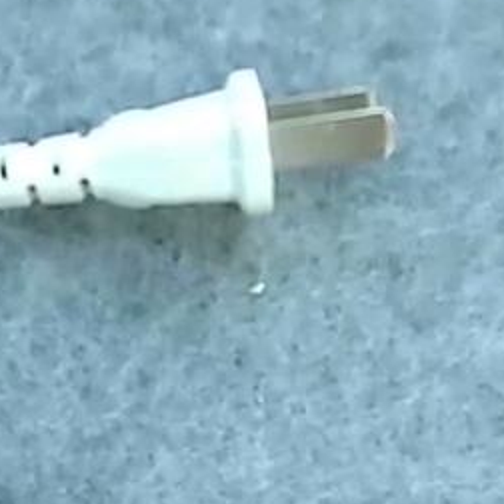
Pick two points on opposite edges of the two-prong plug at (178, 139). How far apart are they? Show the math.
Real size: about 4.6 cm
Edge pixels: (51, 137), (393, 145)
Size in pixels = sqrt((393 - 51)^2 + (145 - 137)^2) = 342 px
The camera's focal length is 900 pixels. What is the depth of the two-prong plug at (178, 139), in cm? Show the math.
Depth = focal length * real size / size in pixels = 900 * 4.6 / 342 = 12.1 cm
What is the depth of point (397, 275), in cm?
13.9
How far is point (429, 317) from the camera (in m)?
0.140
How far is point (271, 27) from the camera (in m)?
0.133
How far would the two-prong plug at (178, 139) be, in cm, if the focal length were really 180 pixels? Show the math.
Depth = focal length * real size / size in pixels = 180 * 4.6 / 342 = 2.4 cm
